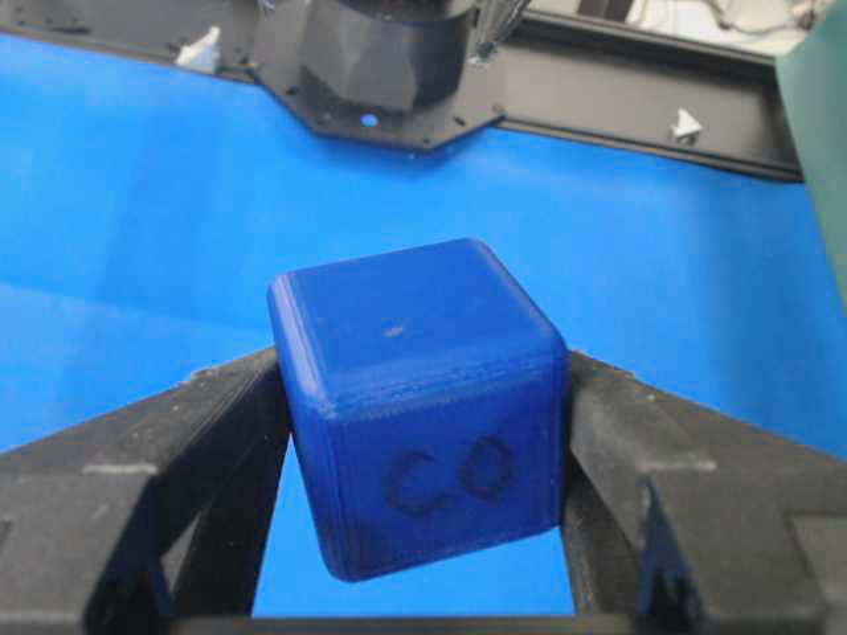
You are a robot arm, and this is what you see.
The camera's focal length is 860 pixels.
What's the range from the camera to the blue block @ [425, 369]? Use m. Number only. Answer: 0.117
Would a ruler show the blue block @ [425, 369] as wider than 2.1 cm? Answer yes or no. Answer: yes
